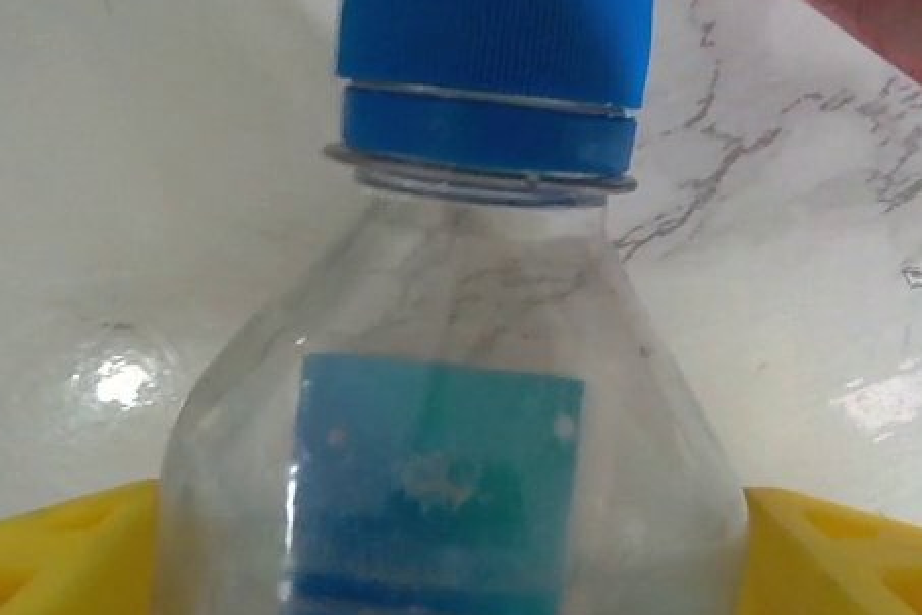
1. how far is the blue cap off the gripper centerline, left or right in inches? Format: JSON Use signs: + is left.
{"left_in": -0.1}
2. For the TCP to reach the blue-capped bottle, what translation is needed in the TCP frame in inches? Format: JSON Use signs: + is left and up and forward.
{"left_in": 0.0, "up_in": 0.9, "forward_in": -0.7}
